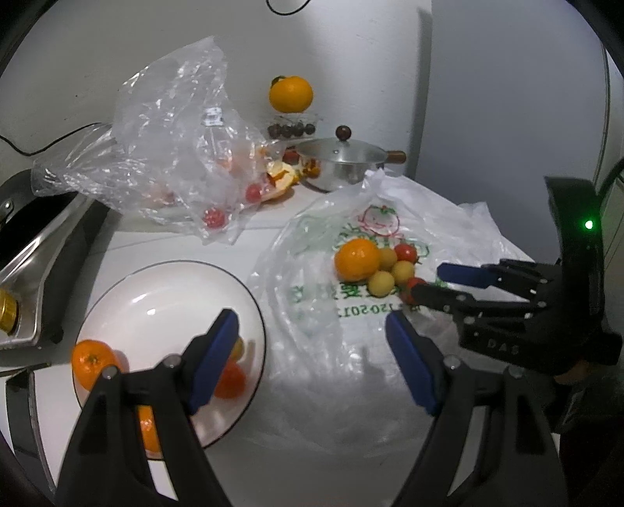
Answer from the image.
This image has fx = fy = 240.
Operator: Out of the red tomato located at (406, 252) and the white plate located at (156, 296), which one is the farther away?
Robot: The red tomato
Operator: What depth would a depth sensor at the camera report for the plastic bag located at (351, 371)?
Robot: About 6.4 inches
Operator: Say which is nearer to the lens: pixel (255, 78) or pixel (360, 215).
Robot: Pixel (360, 215)
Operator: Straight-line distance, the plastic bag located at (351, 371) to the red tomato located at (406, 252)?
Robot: About 5.5 inches
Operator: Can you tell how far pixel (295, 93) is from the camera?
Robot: About 16.5 inches
